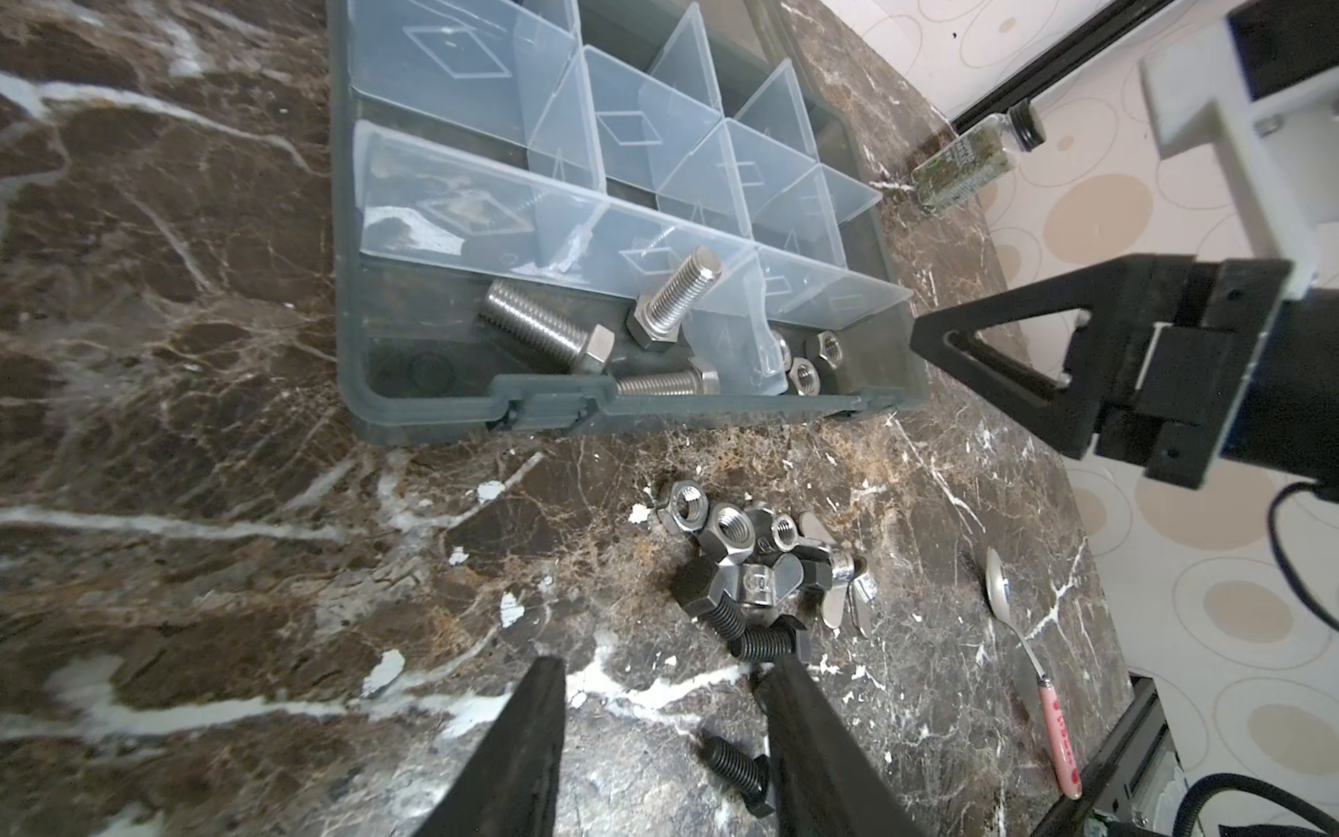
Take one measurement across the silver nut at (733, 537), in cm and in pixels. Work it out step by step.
True size ≈ 2.4 cm
Edges: (705, 524), (754, 548)
Size in pixels = √((754 − 705)² + (548 − 524)²) = 55 px
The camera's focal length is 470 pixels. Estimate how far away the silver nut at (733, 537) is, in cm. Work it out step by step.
Distance = focal length × true size ÷ size in pixels = 470 × 2.4 ÷ 55 = 20.5 cm
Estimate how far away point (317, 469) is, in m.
0.143
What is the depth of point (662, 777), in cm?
17.9
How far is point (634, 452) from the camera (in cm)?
21.1
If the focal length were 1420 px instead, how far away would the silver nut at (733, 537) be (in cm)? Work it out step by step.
Distance = focal length × true size ÷ size in pixels = 1420 × 2.4 ÷ 55 = 62.0 cm
